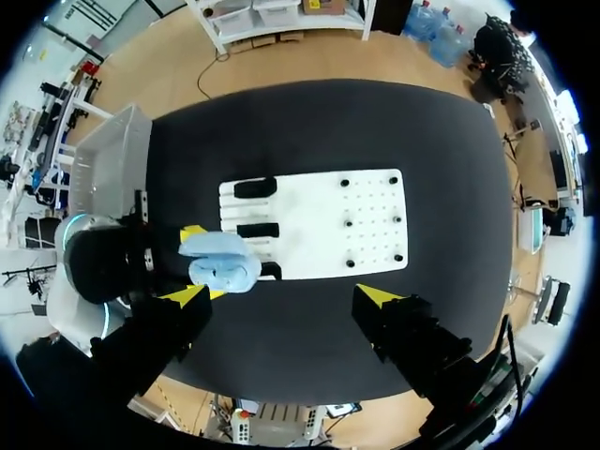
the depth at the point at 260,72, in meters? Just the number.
1.095
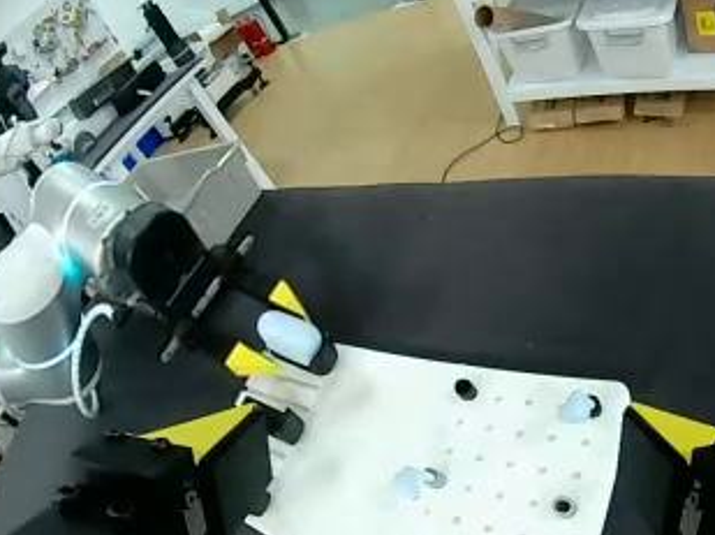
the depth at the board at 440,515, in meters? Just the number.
0.255
